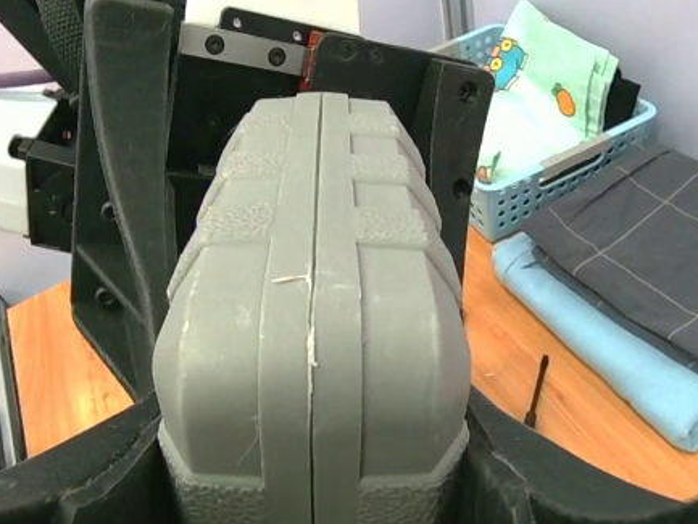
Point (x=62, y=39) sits 24.2 cm from the camera.
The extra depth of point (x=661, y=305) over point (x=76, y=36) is 27.2 cm.
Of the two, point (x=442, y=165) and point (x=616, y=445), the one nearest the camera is point (x=442, y=165).
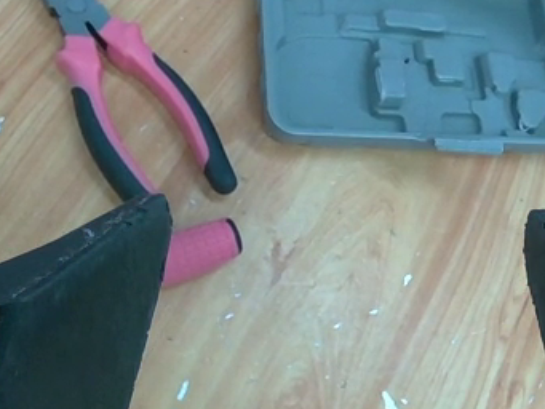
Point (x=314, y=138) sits 32.8 cm from the camera.
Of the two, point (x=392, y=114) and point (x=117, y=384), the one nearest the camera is point (x=117, y=384).
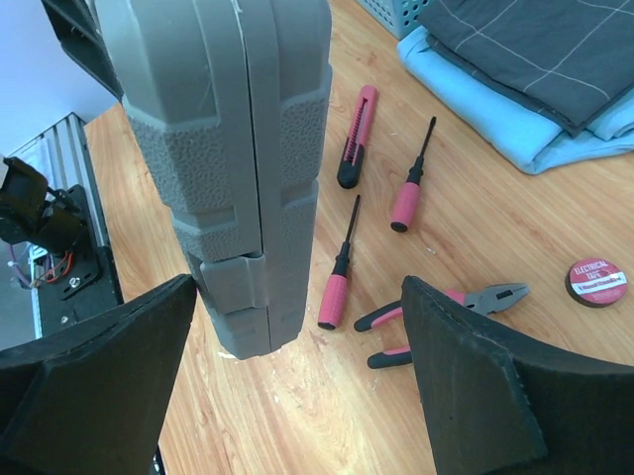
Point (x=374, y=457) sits 33.6 cm from the camera.
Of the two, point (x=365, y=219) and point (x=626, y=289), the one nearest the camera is point (x=626, y=289).
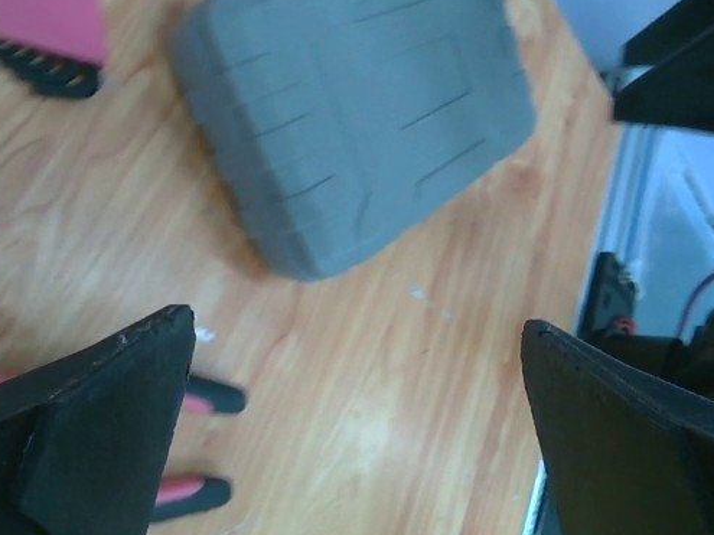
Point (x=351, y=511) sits 29.2 cm from the camera.
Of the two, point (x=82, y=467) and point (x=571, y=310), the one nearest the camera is point (x=82, y=467).
